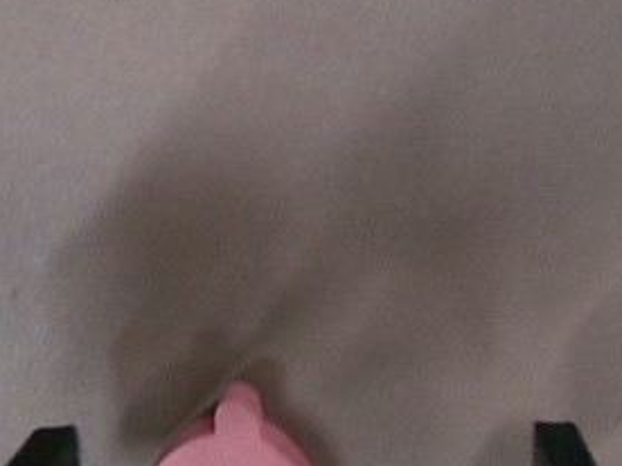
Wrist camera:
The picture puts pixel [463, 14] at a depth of 14.7 cm.
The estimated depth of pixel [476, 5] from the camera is 14.6 cm.
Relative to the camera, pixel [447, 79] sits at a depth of 15.0 cm.
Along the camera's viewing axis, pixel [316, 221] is 15.8 cm out.
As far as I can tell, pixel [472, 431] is 16.8 cm from the camera.
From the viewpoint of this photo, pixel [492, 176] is 15.4 cm away.
